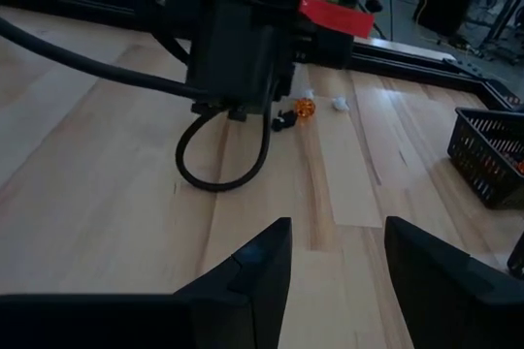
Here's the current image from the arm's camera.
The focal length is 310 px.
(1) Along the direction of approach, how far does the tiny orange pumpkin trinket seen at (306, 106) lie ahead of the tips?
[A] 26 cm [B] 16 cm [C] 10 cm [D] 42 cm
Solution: A
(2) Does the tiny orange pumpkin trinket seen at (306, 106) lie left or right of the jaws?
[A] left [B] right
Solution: A
